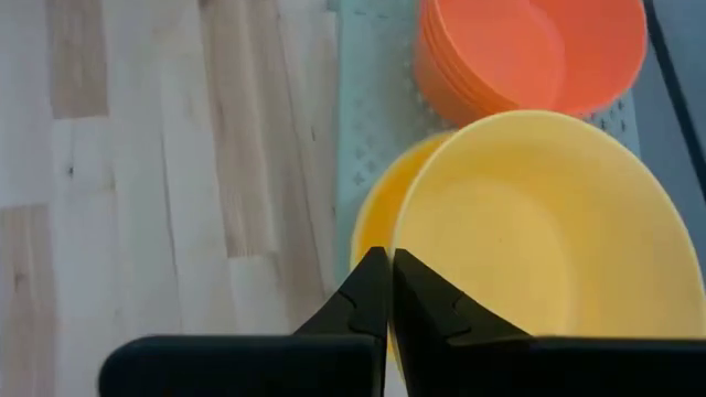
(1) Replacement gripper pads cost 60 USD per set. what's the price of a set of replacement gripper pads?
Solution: A set of replacement gripper pads costs 60 USD.
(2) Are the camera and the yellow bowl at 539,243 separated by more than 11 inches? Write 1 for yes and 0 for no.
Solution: 0
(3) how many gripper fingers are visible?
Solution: two fingers
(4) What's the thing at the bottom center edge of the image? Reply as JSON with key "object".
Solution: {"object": "black gripper"}
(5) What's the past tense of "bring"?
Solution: brought
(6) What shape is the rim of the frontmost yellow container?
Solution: round
